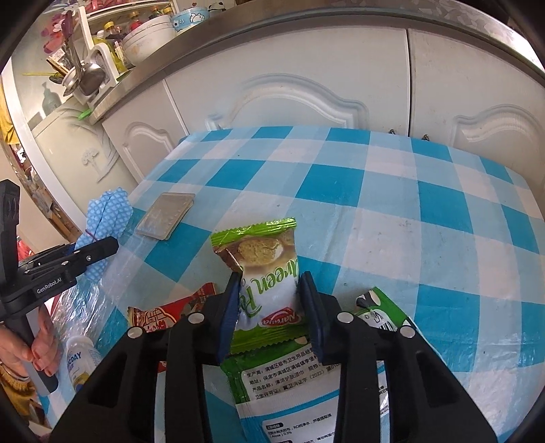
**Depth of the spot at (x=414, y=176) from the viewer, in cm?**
17.4 cm

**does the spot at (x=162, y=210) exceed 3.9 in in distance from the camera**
Yes

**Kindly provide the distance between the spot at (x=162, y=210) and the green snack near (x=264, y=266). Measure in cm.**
16.4 cm

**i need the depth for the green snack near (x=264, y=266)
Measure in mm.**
111 mm

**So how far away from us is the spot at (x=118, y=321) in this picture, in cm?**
13.7 cm

